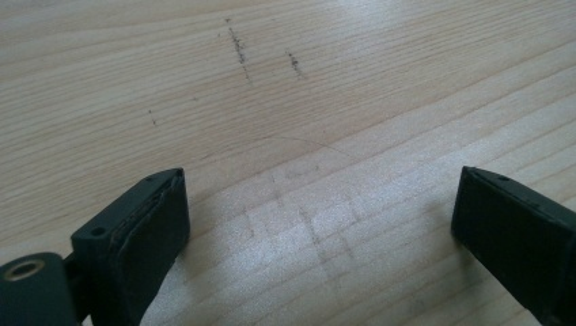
Seen from the camera, which is farther off, the spot at column 290, row 194 or the spot at column 33, row 45? Answer in a sentence. Answer: Of the two, the spot at column 290, row 194 and the spot at column 33, row 45, the farther is the spot at column 33, row 45.
Seen from the camera, which is farther off, the spot at column 246, row 270 or the pale wooden table @ column 379, row 87? Answer in a sentence. Answer: Of the two, the spot at column 246, row 270 and the pale wooden table @ column 379, row 87, the farther is the pale wooden table @ column 379, row 87.
Seen from the camera, which is farther off, the spot at column 396, row 16 or the spot at column 463, row 256? Answer in a sentence. Answer: Of the two, the spot at column 396, row 16 and the spot at column 463, row 256, the farther is the spot at column 396, row 16.
Seen from the camera, which is farther off, the spot at column 326, row 309 or the spot at column 125, row 170? Answer in a sentence. Answer: Of the two, the spot at column 326, row 309 and the spot at column 125, row 170, the farther is the spot at column 125, row 170.
What's the 3D distance the spot at column 463, row 256 to the pale wooden table @ column 379, row 87? [centimeters] Answer in a sentence. Answer: The spot at column 463, row 256 and the pale wooden table @ column 379, row 87 sit about 7 centimeters from each other.
Tell me how far it is between the spot at column 290, row 194 and the spot at column 396, row 16. [centimeters] Answer in a sentence. Answer: The direct distance between the spot at column 290, row 194 and the spot at column 396, row 16 works out to 10 centimeters.
